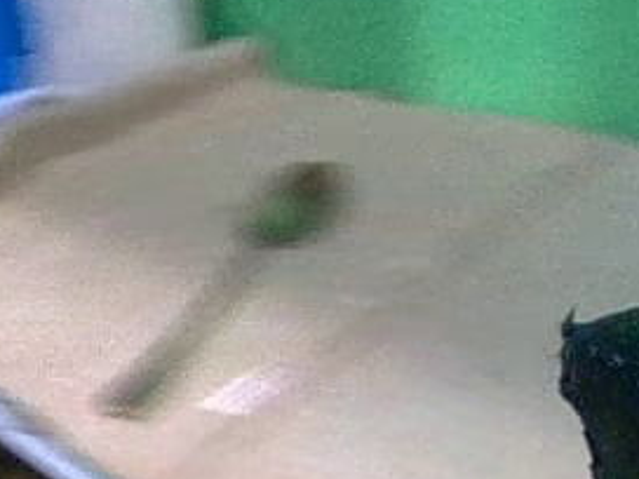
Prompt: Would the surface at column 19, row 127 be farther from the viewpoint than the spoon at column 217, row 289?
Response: Yep.

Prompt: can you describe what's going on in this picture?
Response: it's a blurry close-up of a spoon lying on a beige surface. there's a bright green area behind it with a bit of blue and white in the top left. something black with a ragged edge pokes in at the right.

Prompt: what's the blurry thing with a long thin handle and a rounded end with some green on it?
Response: it looks like a spoon.

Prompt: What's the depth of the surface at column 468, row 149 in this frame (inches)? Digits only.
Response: 19.8

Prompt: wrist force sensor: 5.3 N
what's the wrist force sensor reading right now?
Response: 5.3 N

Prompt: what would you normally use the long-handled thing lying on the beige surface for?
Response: eating or stirring food

